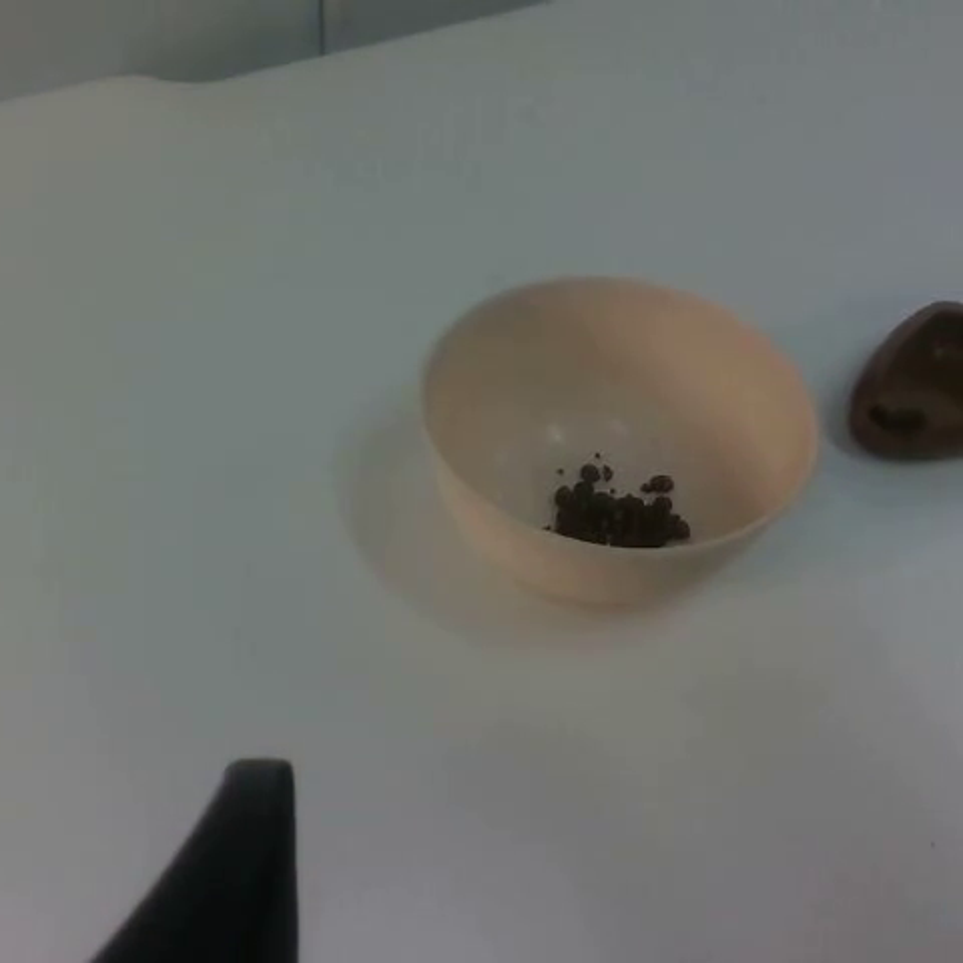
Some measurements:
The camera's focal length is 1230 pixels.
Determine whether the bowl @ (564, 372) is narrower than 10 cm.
no
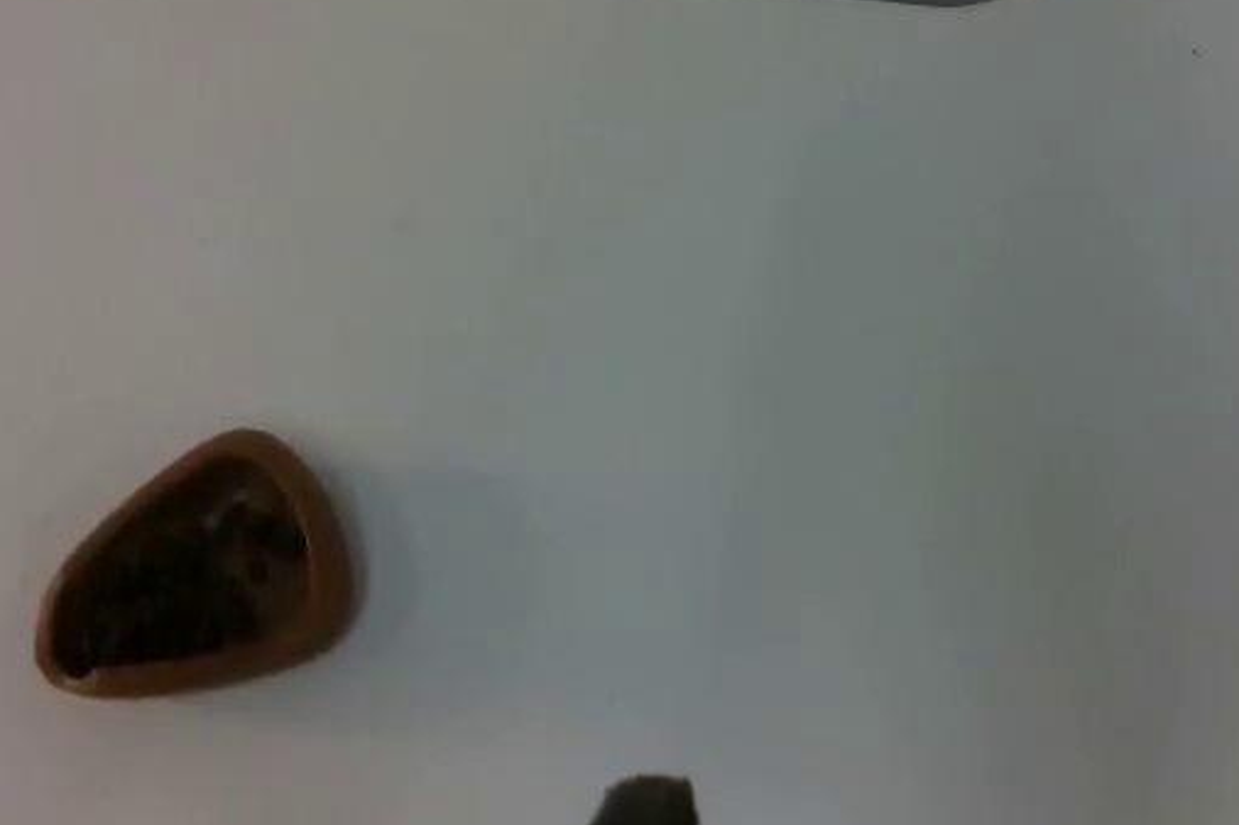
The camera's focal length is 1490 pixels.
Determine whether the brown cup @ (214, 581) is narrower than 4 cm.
no
